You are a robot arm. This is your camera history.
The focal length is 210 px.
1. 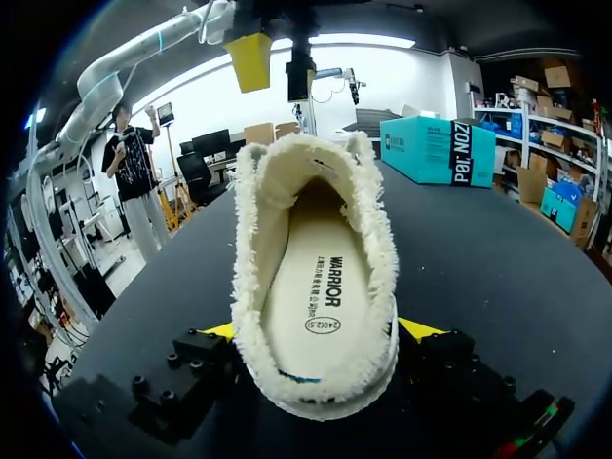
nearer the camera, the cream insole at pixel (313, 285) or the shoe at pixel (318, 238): The cream insole.
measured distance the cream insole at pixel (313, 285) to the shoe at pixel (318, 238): 39 millimetres.
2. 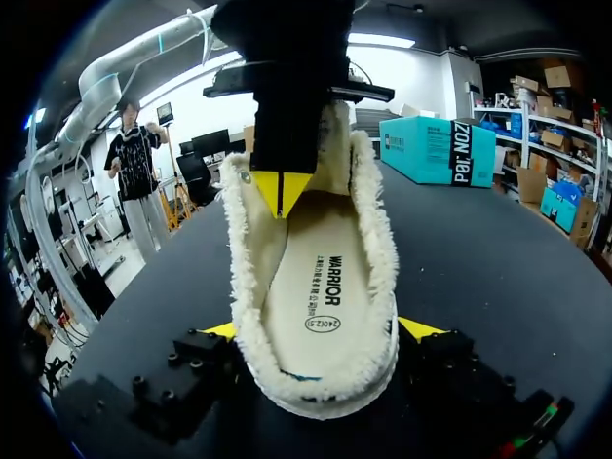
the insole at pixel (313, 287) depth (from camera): 106 millimetres.
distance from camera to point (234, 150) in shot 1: 2971 millimetres.
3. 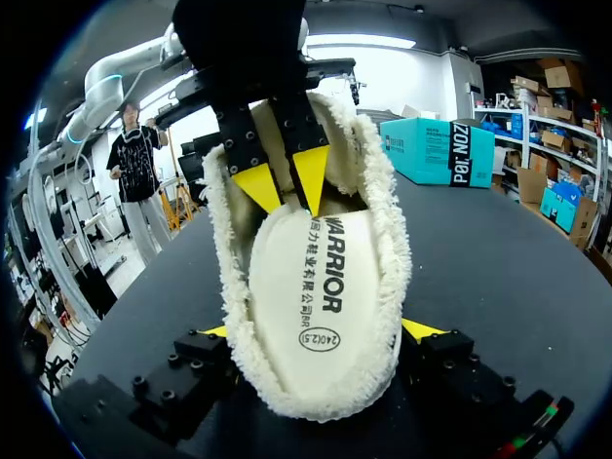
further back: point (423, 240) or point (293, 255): Point (423, 240).
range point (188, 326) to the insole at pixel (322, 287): 121 millimetres.
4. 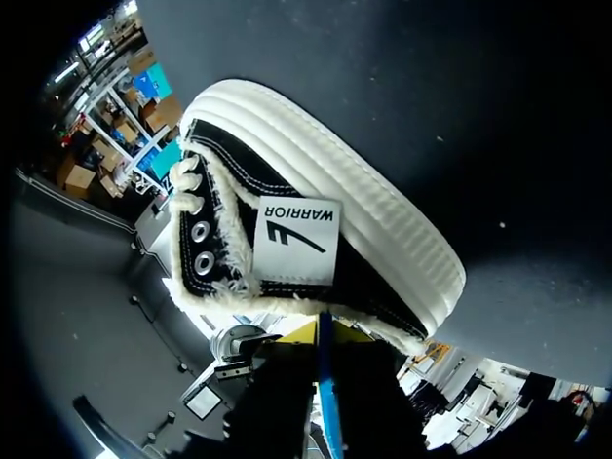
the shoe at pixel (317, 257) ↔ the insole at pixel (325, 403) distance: 71 millimetres.
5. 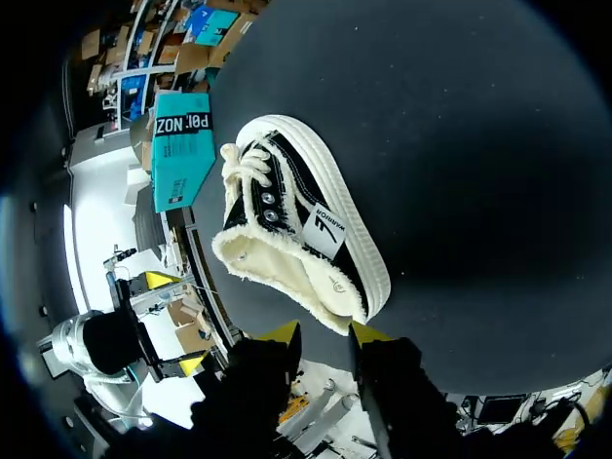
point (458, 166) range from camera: 114 millimetres.
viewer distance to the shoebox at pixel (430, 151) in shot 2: 336 millimetres.
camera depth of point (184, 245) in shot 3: 262 millimetres.
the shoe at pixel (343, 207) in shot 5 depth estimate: 183 millimetres.
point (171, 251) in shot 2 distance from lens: 245 millimetres.
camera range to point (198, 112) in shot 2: 2766 millimetres.
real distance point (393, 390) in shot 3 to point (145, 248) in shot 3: 2097 millimetres.
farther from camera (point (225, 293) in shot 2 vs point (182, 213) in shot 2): Point (182, 213) in shot 2.
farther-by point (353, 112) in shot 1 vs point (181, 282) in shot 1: 2419 millimetres.
